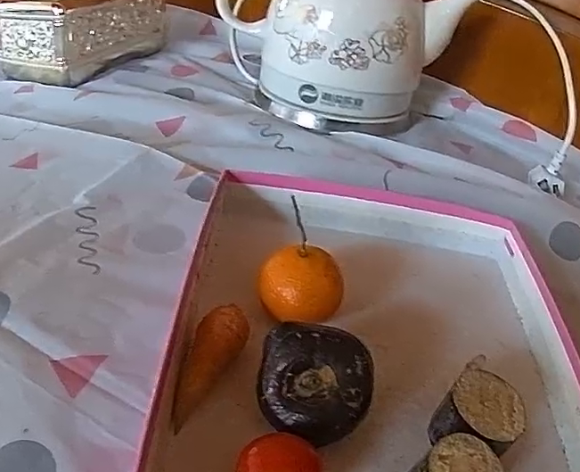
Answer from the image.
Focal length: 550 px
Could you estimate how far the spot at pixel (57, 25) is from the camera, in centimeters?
approx. 48.8 cm

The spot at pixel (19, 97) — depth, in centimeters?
approx. 48.7 cm

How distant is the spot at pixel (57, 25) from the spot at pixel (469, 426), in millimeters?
approx. 508 mm

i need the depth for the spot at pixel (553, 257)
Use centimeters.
approx. 37.2 cm

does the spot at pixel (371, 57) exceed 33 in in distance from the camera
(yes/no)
no

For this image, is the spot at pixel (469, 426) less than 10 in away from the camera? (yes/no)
yes

